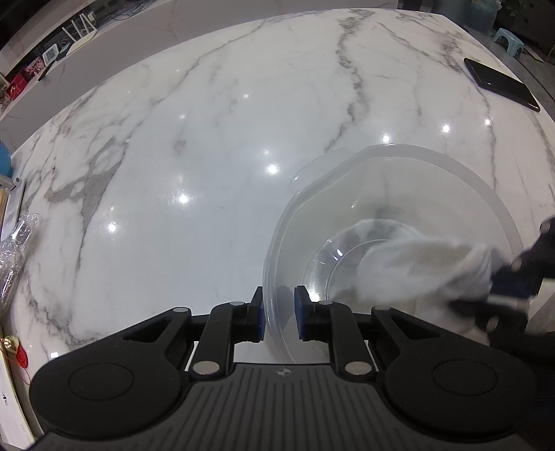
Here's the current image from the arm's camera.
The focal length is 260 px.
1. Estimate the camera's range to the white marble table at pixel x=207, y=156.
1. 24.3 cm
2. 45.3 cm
1
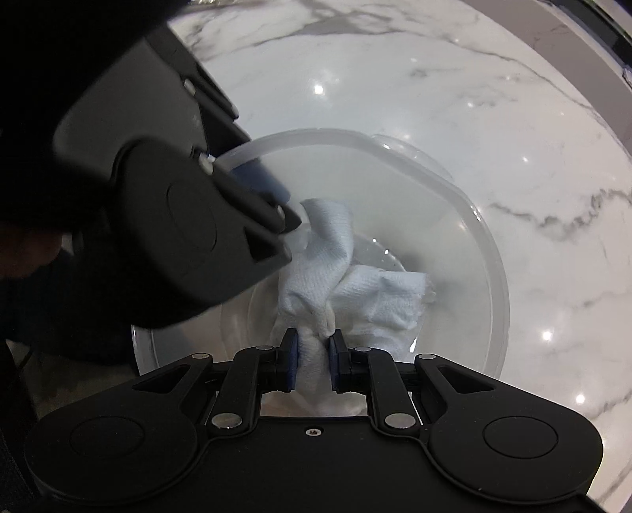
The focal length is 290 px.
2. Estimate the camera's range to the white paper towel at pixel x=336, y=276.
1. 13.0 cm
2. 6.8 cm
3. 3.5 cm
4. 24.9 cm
1
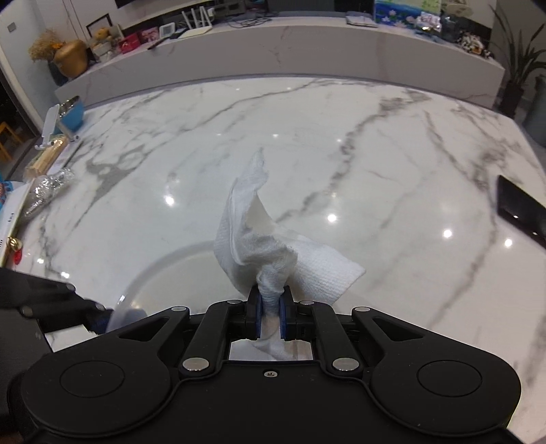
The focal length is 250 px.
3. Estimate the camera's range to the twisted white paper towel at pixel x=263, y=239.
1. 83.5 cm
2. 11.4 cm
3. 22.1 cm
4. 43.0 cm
2
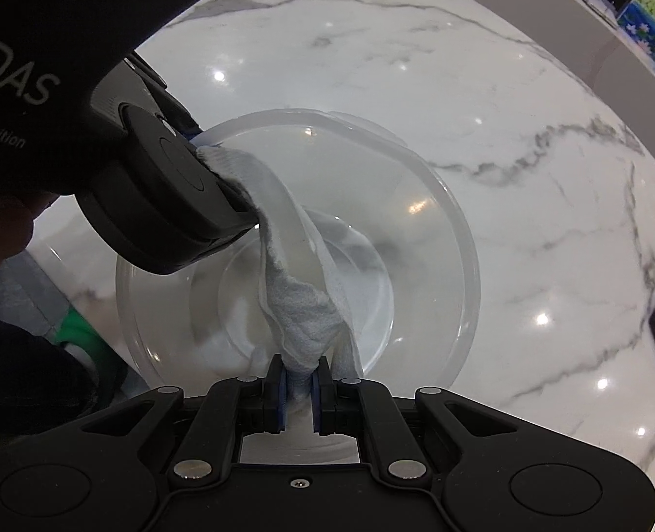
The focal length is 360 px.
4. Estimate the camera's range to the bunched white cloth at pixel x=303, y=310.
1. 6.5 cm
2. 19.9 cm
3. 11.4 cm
3
